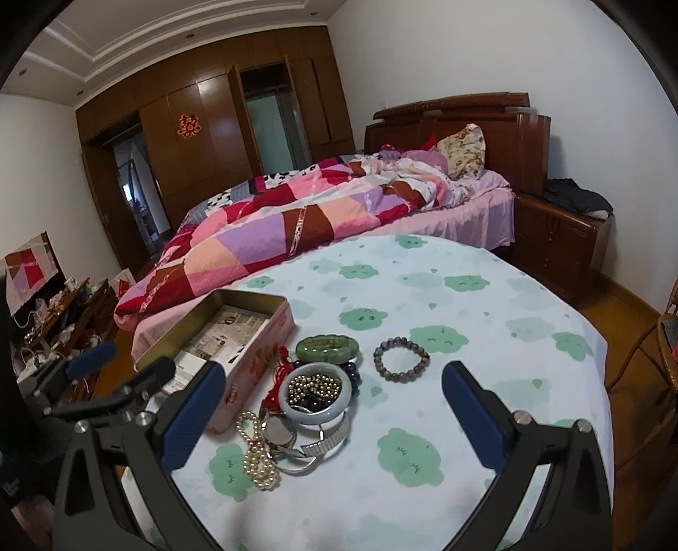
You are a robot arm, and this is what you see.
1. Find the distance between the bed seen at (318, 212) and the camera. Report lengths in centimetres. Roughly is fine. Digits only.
99
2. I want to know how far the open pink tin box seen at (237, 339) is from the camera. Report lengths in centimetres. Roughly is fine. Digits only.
34
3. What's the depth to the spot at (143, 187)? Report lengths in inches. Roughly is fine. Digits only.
142
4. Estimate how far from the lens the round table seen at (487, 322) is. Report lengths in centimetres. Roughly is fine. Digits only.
28
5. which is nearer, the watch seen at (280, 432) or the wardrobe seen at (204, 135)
watch
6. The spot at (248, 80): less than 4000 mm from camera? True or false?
True
